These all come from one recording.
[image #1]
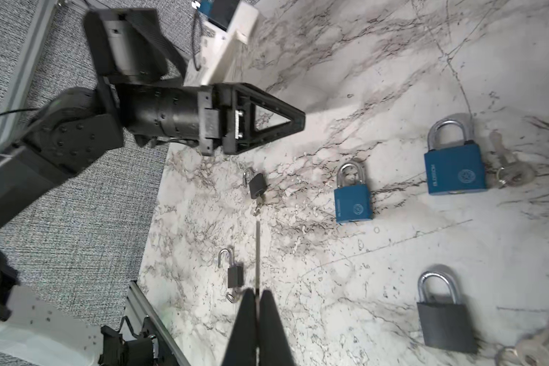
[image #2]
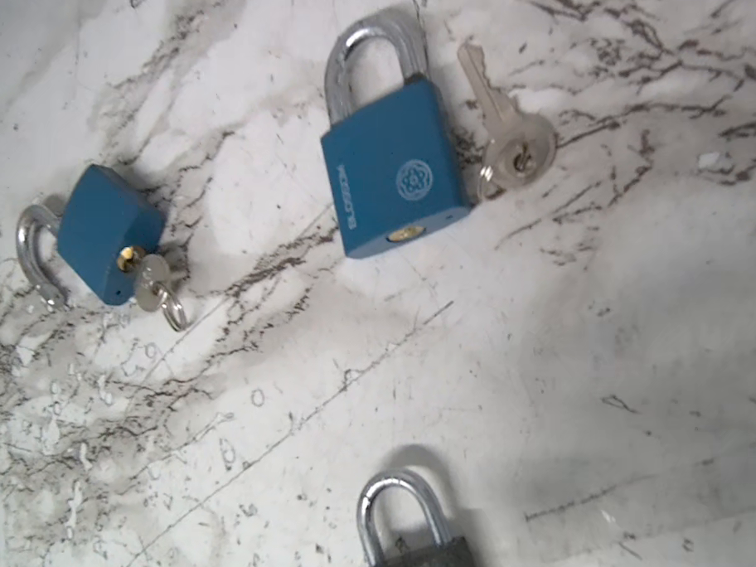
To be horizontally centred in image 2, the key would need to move left.
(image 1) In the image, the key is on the right.
